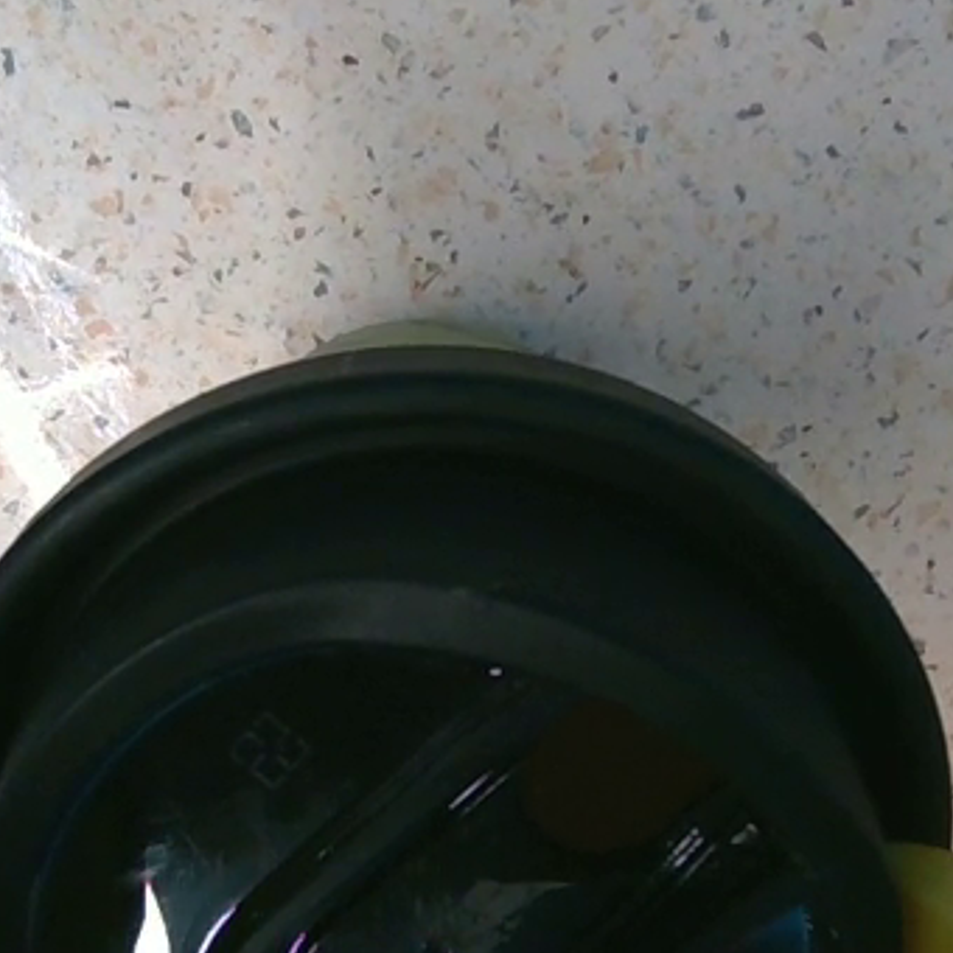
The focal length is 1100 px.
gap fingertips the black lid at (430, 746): 2.4 cm
